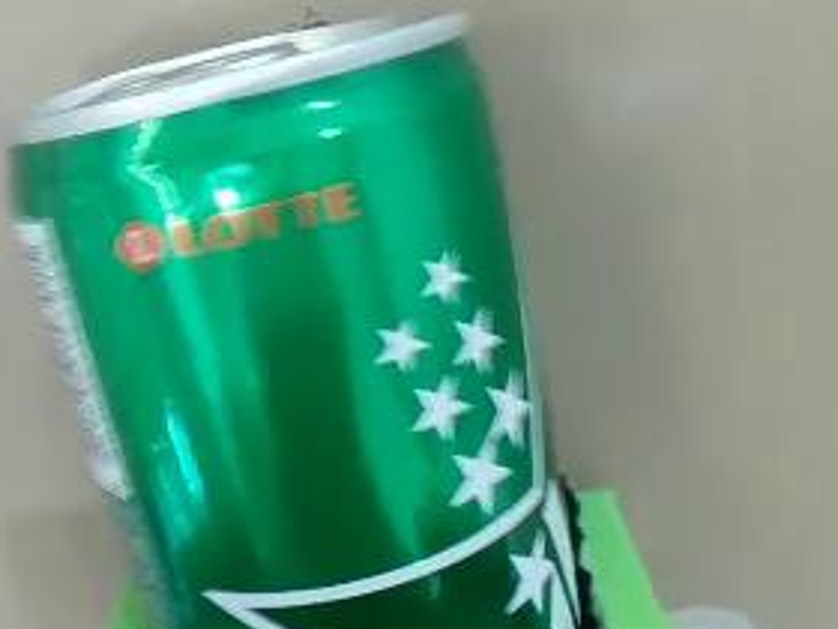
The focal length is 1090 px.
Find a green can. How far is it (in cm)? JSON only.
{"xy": [267, 226], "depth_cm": 9.5}
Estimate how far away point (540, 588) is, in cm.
11.1
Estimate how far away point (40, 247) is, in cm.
10.5
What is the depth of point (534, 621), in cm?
11.0
